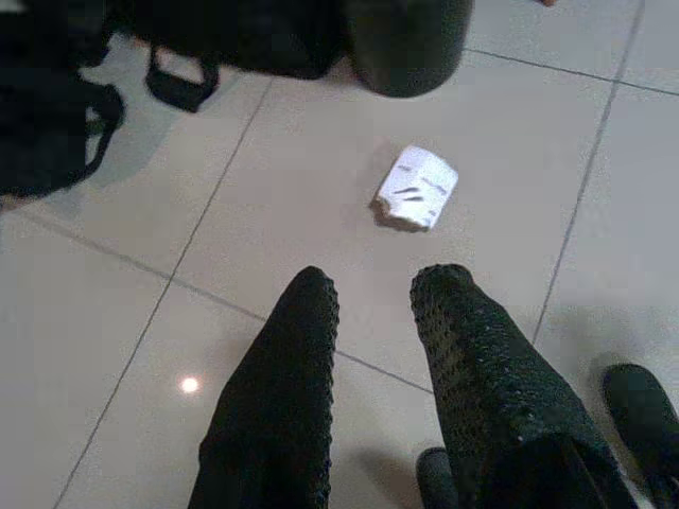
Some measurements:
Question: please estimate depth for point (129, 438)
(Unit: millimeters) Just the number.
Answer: 656

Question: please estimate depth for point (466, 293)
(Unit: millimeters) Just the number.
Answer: 80

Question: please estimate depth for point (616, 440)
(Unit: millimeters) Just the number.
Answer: 559

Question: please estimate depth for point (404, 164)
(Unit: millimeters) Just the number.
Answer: 645

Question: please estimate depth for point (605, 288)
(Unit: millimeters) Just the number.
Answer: 611

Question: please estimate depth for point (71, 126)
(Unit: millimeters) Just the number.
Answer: 758

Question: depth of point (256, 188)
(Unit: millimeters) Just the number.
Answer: 738

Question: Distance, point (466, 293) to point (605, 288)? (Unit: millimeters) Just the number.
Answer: 637

